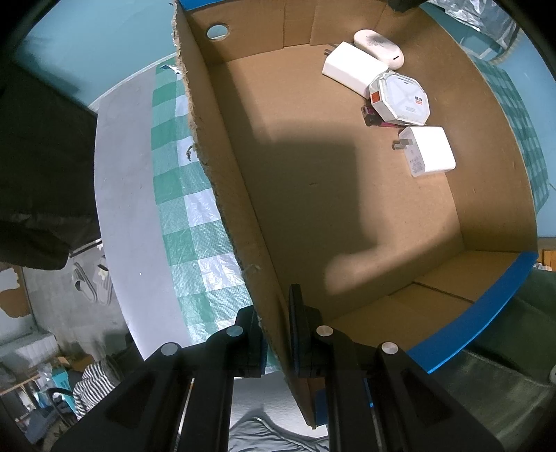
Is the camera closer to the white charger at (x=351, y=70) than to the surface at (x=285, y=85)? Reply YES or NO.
YES.
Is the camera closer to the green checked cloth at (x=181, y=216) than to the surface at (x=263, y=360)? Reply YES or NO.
NO.
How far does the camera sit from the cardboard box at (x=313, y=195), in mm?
180 mm.
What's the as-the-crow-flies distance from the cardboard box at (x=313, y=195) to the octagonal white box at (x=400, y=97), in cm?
12.8 cm.
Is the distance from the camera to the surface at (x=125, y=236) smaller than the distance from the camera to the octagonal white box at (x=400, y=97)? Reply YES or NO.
NO.
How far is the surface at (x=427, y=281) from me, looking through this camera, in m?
0.160 m.
